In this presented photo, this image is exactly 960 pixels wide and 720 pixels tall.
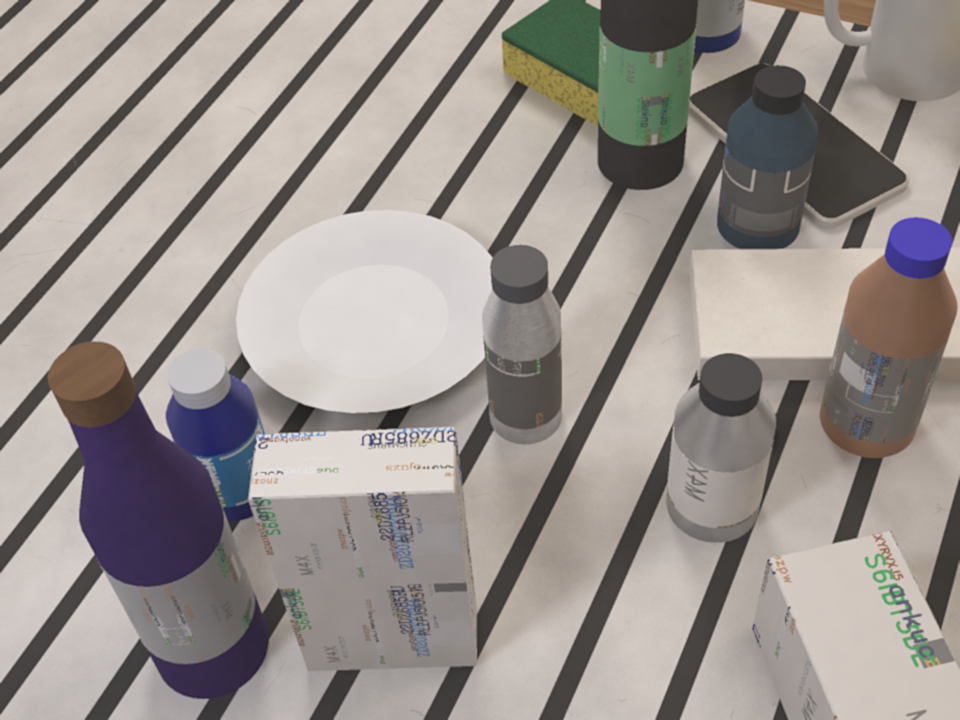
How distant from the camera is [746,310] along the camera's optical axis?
0.79 metres

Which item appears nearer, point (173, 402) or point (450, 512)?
point (450, 512)

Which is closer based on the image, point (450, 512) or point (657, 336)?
point (450, 512)

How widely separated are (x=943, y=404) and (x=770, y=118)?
19.6 cm

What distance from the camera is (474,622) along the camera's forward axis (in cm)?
66.5

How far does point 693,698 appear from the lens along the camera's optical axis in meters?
0.65

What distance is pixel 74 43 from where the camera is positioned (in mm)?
1029

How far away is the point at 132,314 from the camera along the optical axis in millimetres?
841

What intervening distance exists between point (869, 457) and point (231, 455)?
35.6 centimetres

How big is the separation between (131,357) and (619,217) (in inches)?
13.00

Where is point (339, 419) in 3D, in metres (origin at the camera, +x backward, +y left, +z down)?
(-0.778, 0.084, 0.035)

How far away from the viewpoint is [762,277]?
80.2 cm

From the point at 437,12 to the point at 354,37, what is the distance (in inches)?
2.75

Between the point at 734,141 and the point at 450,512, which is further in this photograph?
the point at 734,141

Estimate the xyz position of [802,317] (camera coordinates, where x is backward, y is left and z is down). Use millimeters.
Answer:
(-780, -193, -25)

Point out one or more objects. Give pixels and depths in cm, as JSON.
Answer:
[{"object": "plate", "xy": [367, 311], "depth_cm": 82.6}]

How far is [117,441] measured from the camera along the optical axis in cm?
52.3

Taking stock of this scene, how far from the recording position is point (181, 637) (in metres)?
0.62
